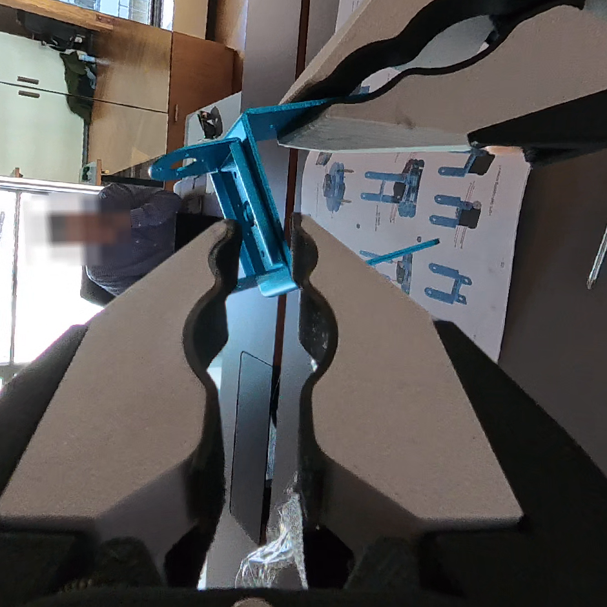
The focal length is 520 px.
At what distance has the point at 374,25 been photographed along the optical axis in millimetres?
152

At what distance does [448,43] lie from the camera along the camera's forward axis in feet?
0.562

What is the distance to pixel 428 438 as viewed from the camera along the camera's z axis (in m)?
0.076

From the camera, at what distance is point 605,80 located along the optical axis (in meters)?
0.133

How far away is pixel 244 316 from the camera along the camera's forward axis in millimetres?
781

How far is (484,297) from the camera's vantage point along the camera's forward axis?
1.402ft

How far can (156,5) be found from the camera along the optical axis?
11.323ft

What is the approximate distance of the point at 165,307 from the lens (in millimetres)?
98

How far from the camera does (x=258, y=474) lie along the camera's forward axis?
0.743m
